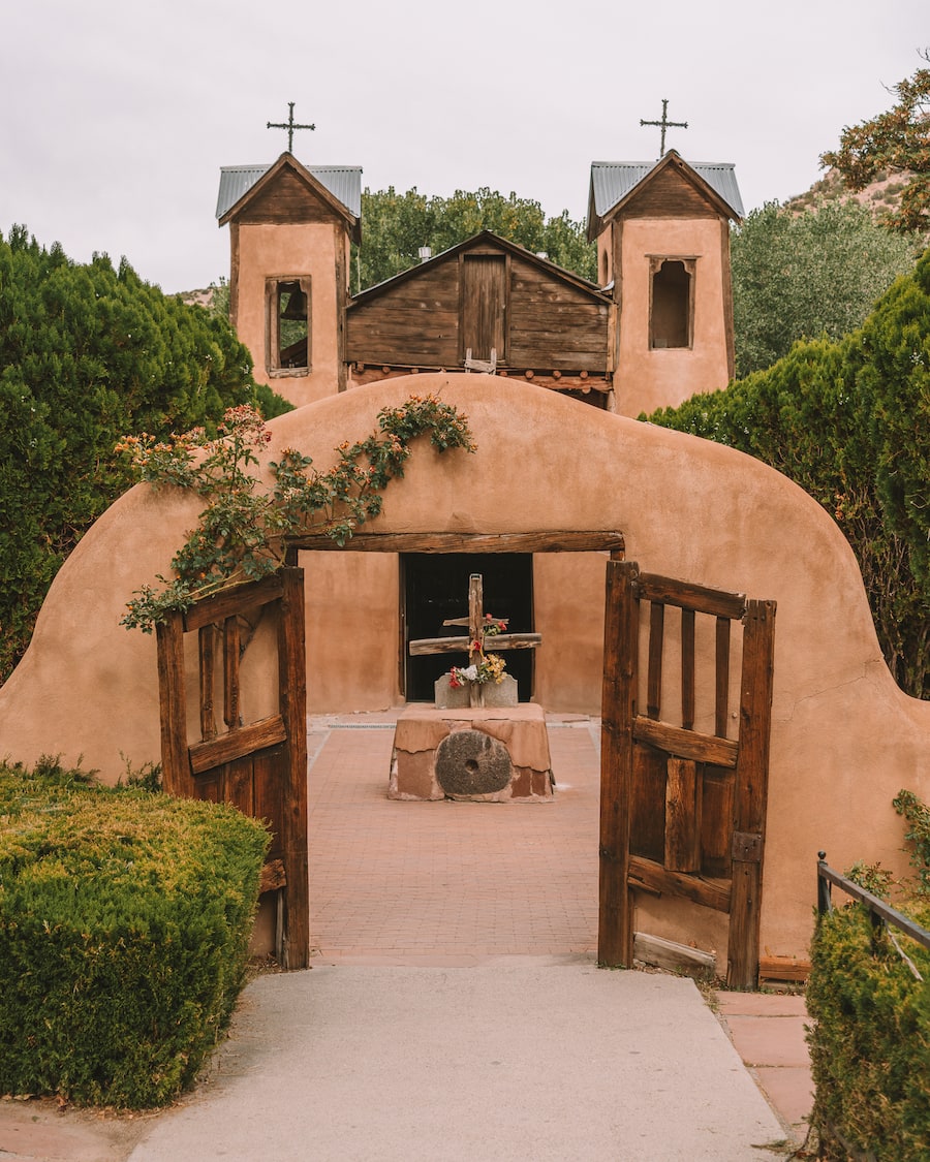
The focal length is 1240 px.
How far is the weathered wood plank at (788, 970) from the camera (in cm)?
769.1
